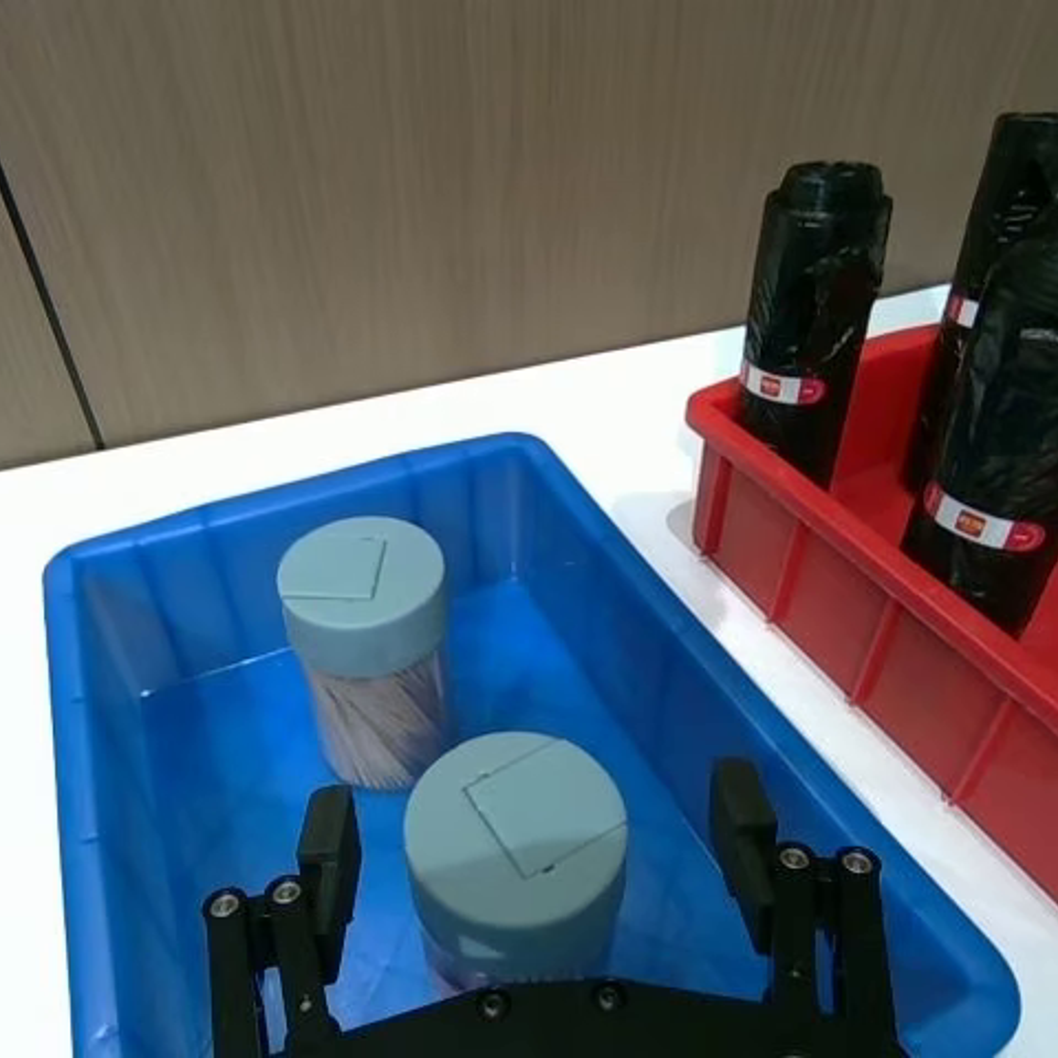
Between the blue box and the cotton swab jar at [364, 578], the one more in the foreground is the cotton swab jar.
The object referred to as the cotton swab jar at [364, 578] is roughly 88mm long.
The real-world width of the cotton swab jar at [364, 578] is close to 42mm.
